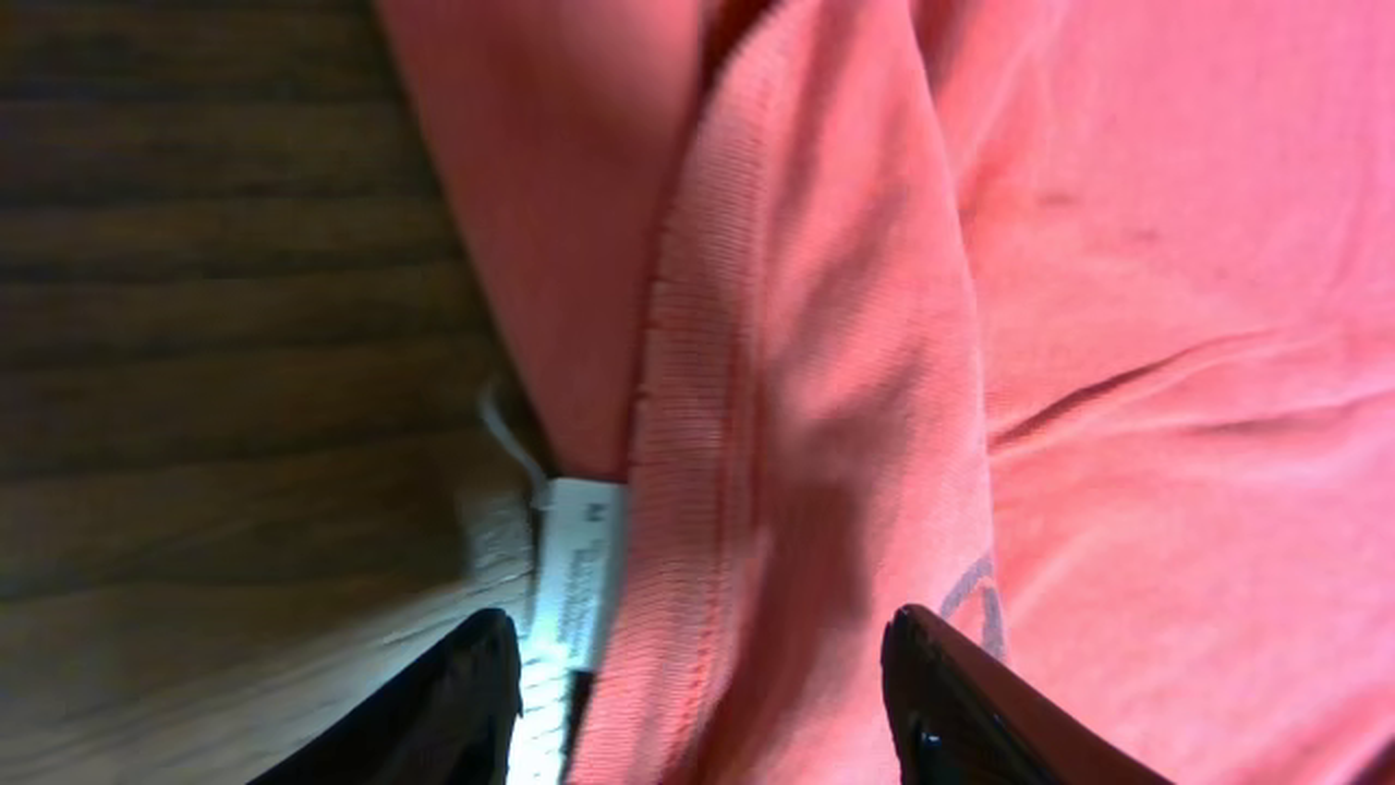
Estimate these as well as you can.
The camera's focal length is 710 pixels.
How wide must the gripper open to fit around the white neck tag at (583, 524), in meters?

0.012 m

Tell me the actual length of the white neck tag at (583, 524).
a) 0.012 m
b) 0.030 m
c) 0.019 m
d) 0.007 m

b

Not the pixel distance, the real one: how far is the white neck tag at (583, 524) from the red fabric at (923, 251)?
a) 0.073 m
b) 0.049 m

a

